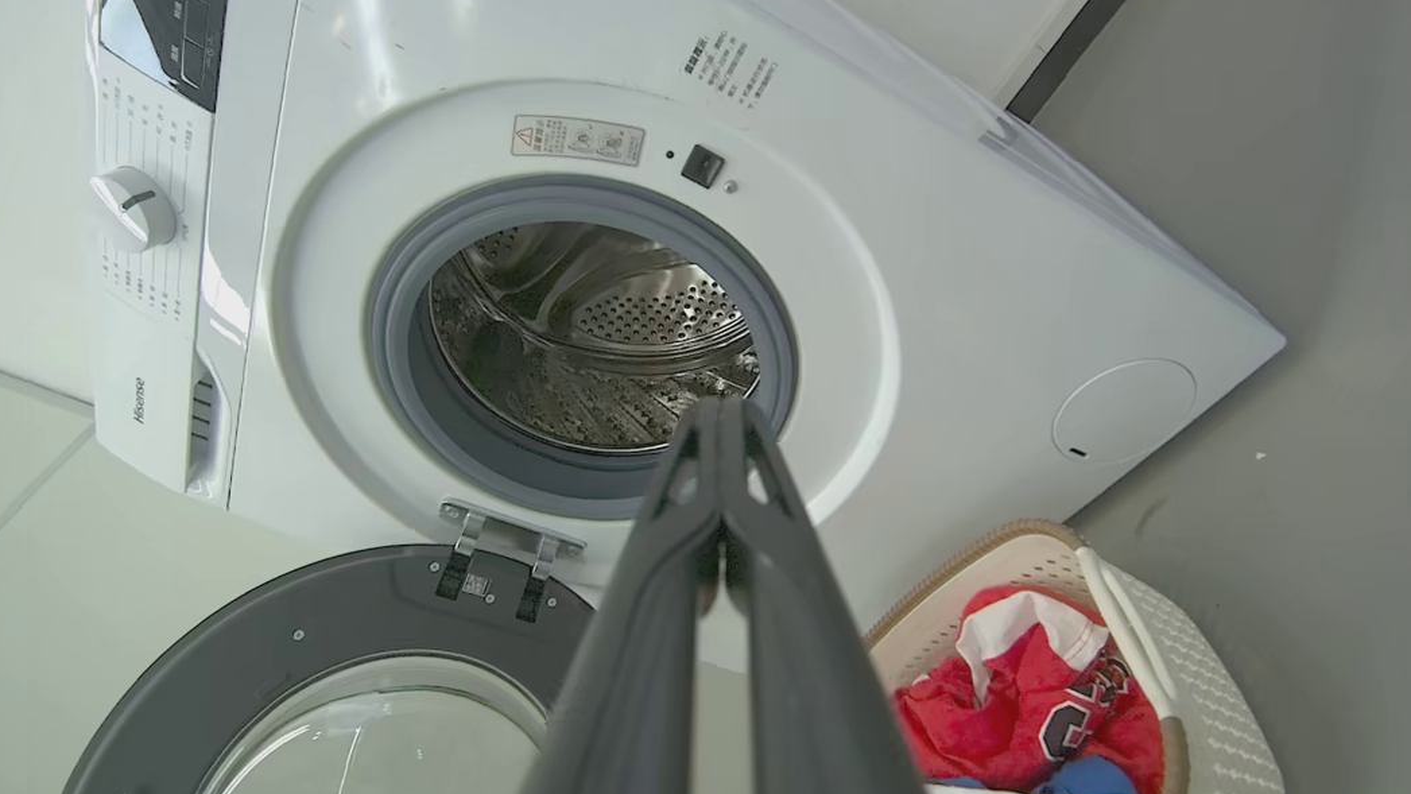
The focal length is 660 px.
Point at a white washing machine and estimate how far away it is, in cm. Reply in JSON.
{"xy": [539, 188], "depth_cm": 44.0}
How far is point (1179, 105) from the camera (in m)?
0.720
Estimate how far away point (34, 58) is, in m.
0.883
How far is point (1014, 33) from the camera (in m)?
0.900
